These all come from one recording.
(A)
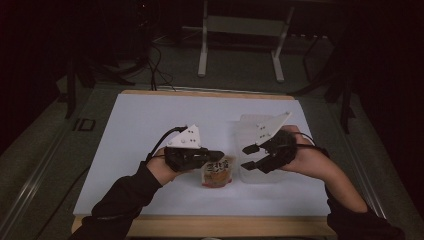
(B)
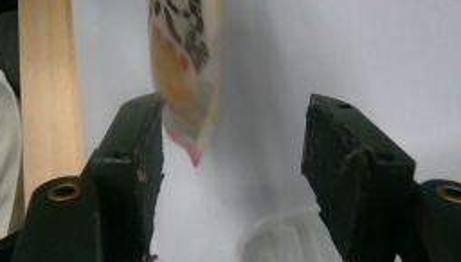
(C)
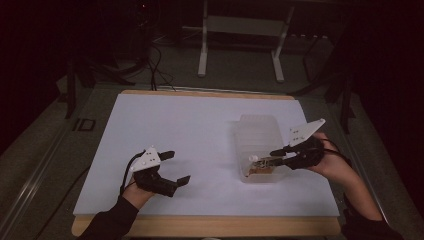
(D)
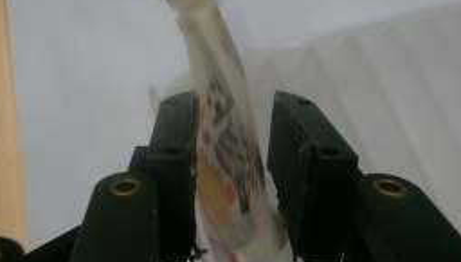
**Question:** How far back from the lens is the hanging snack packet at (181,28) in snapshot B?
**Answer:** 140 millimetres

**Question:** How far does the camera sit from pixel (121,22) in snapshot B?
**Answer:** 324 millimetres

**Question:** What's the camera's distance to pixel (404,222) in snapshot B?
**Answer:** 79 millimetres

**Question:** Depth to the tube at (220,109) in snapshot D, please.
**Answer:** 111 millimetres

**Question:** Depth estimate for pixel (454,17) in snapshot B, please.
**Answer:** 363 millimetres

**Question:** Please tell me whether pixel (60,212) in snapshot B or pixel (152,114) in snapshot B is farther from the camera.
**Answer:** pixel (152,114) in snapshot B

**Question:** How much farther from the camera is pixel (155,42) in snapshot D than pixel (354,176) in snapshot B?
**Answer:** 201 millimetres

